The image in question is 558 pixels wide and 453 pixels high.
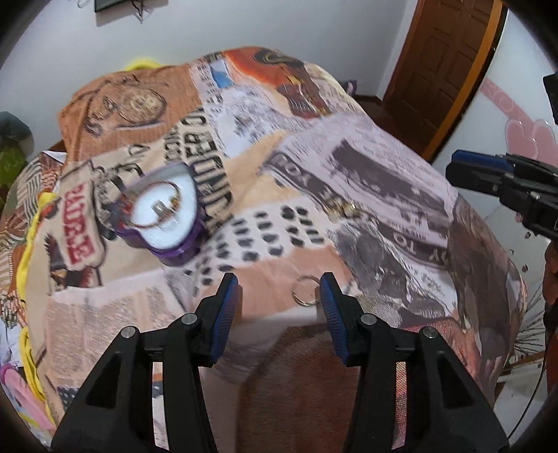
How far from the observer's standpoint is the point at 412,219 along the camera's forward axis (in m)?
0.198

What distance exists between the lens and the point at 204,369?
101mm

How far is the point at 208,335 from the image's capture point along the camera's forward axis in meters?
0.068

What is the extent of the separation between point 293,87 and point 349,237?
484 mm

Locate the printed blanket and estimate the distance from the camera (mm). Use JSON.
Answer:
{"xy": [384, 181], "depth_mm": 243}

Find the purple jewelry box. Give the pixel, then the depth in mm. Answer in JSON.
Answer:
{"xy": [164, 216], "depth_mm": 178}

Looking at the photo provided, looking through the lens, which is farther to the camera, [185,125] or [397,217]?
[185,125]

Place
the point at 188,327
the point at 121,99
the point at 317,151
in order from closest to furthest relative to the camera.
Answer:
1. the point at 188,327
2. the point at 317,151
3. the point at 121,99

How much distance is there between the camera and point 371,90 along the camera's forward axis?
1.693 m

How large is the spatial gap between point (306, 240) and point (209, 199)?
119 mm

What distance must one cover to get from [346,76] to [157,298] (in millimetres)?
2004

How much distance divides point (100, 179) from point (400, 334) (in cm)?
33.5

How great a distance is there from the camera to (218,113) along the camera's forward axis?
31.4 centimetres

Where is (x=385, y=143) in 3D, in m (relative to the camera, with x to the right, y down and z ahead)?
(0.166, -0.127, 0.291)

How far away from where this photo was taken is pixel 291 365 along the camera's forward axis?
0.105m

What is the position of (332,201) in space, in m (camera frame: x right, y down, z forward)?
(0.049, -0.022, 0.196)

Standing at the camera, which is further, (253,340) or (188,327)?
(253,340)

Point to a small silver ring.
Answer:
[306, 291]

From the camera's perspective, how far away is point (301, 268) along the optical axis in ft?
0.486

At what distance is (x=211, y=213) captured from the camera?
21.2 centimetres
